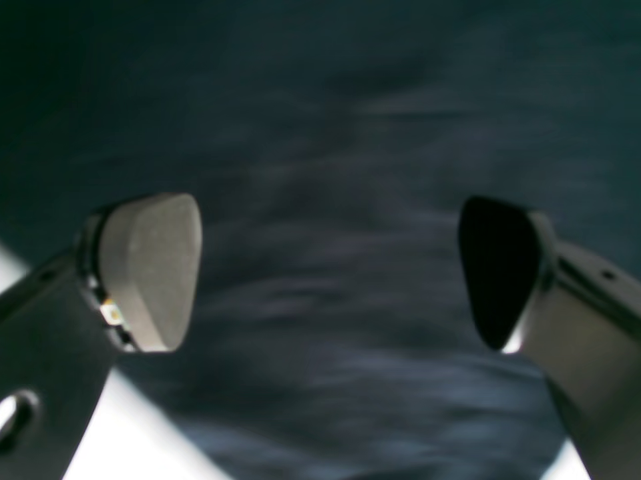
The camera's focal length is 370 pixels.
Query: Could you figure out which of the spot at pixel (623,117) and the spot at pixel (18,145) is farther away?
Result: the spot at pixel (623,117)
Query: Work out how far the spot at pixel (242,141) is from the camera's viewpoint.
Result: 0.197 meters
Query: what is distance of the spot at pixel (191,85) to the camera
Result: 0.190 meters
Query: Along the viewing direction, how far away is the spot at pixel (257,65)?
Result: 0.192 meters
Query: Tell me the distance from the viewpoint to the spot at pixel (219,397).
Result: 0.213 meters
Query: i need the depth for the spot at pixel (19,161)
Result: 0.187 meters
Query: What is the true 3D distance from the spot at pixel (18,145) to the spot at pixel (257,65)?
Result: 0.128 meters
